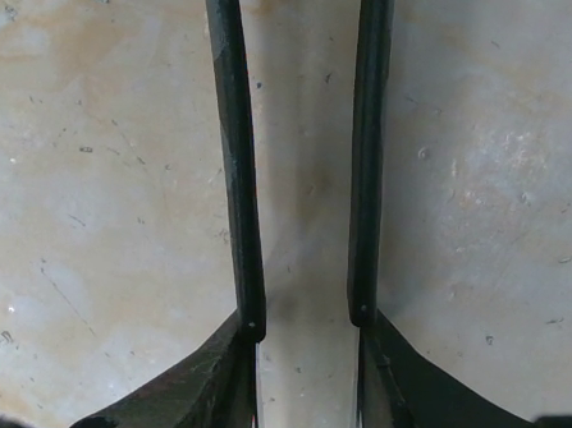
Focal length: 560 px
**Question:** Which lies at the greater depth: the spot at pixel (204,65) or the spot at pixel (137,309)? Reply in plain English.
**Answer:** My answer is the spot at pixel (137,309).

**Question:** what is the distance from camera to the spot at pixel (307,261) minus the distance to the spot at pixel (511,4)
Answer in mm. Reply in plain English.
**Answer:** The spot at pixel (307,261) is farther by 24mm.

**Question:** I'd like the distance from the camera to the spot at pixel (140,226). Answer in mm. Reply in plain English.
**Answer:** 151mm or so.

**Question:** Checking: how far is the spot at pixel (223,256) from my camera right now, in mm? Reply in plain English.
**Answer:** Maybe 150mm.

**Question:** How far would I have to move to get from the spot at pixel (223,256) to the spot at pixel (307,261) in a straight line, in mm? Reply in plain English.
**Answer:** Approximately 23mm.

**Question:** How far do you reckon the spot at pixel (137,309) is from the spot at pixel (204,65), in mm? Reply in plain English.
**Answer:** Close to 70mm.

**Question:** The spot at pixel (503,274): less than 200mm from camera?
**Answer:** Yes

